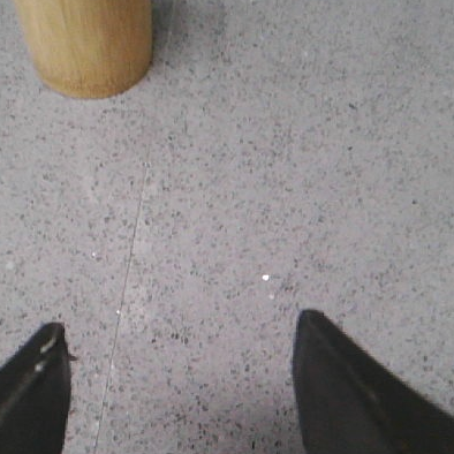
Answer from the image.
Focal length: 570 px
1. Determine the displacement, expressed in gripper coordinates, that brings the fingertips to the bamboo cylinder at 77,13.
Left: 0.056 m, up: 0.060 m, forward: 0.215 m
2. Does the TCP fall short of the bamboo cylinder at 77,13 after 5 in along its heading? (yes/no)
Yes
